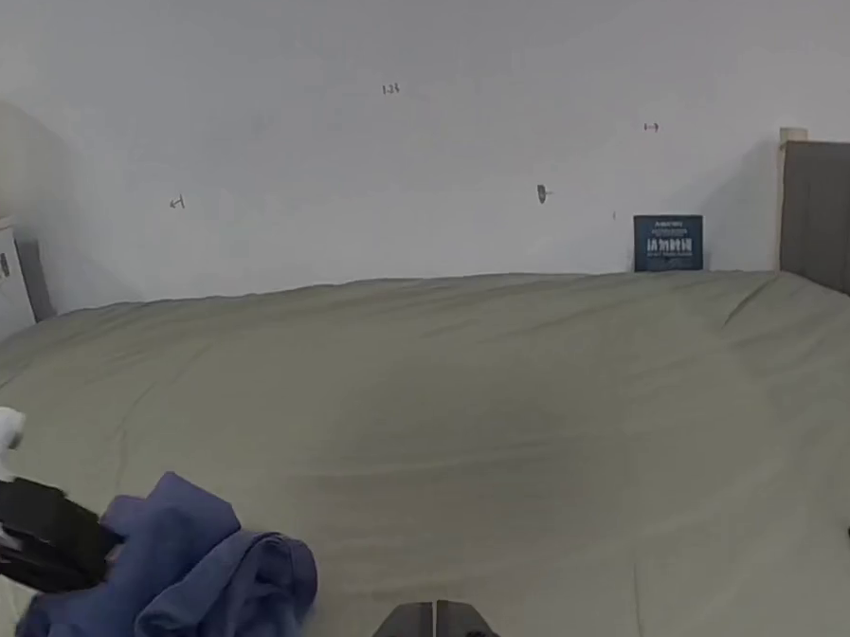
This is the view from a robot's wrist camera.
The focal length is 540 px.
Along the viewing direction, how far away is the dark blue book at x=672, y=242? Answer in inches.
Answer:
47.5 inches
